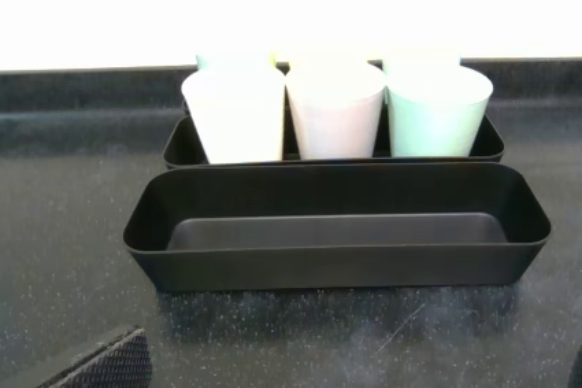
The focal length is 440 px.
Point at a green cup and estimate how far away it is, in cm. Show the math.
Position in the image: (445, 115)
Edges: (389, 112), (485, 110)
Span in pixels = sqrt((485 - 389)^2 + (112 - 110)^2) = 96 px
Real span ≈ 7.2 cm
Distance from the camera = focal length * real span / span in pixels = 440 * 7.2 / 96 = 33.0 cm
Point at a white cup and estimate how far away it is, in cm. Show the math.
Position in the image: (234, 98)
Edges: (193, 116), (283, 113)
Span in pixels = sqrt((283 - 193)^2 + (116 - 113)^2) = 90 px
Real span ≈ 6.9 cm
Distance from the camera = focal length * real span / span in pixels = 440 * 6.9 / 90 = 33.7 cm
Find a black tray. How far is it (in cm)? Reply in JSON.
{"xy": [238, 228], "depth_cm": 34.4}
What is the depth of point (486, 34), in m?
0.512
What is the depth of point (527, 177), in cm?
39.6
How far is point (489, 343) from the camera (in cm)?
26.2
